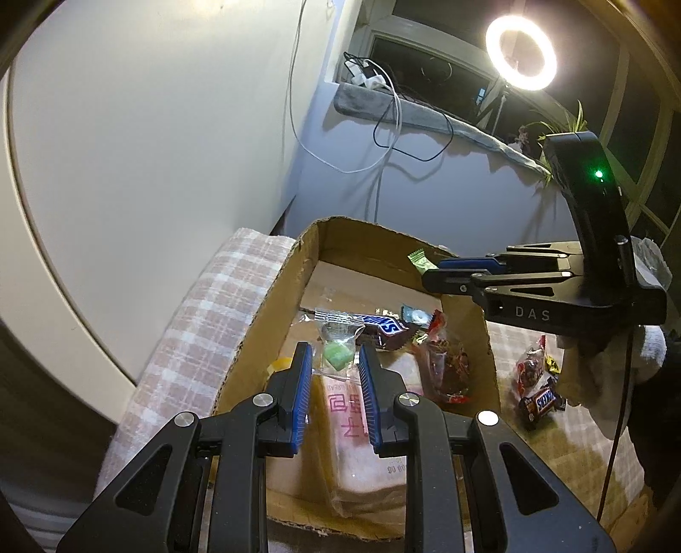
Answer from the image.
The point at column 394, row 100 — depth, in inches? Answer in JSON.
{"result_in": 19.2}
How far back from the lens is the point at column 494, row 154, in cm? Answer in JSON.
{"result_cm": 52.5}
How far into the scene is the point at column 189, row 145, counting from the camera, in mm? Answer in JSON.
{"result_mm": 167}
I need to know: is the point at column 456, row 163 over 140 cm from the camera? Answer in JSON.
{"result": false}
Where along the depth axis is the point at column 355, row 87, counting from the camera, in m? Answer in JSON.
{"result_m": 0.479}
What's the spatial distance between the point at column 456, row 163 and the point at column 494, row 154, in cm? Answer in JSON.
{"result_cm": 11.6}
